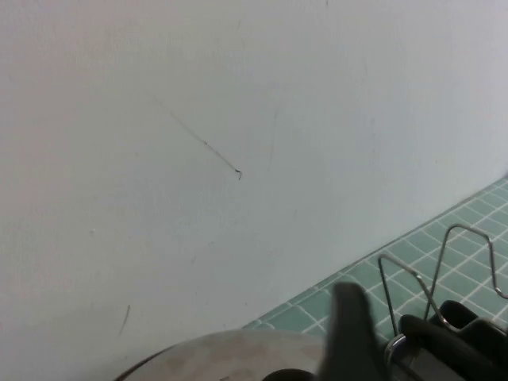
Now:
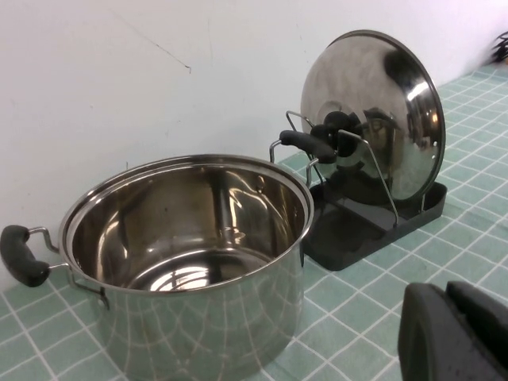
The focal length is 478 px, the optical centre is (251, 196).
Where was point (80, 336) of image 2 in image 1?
out of view
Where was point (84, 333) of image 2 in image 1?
out of view
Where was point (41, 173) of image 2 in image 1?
out of view
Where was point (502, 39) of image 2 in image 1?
out of view
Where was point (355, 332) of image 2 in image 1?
out of view
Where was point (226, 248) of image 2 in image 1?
out of view
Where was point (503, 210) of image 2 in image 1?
out of view
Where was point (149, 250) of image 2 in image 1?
out of view
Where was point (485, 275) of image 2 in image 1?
out of view
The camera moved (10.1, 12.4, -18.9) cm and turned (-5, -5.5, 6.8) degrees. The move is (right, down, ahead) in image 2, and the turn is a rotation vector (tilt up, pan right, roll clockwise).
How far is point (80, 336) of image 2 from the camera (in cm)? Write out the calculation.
Match in image 1: out of view, so can't triangulate
Depth by eye ≈ 48.9 cm
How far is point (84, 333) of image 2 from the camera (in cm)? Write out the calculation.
Match in image 1: out of view, so can't triangulate
Depth by eye ≈ 49.3 cm
